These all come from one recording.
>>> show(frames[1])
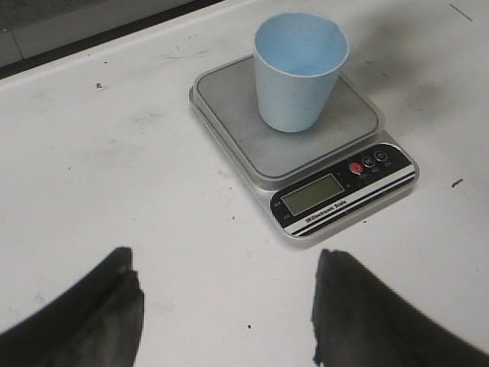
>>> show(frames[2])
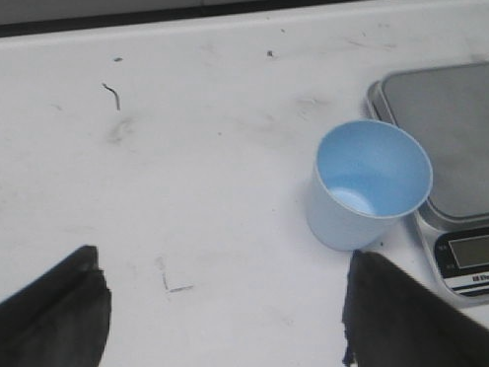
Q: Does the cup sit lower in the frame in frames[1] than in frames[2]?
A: no
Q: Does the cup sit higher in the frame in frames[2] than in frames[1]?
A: no
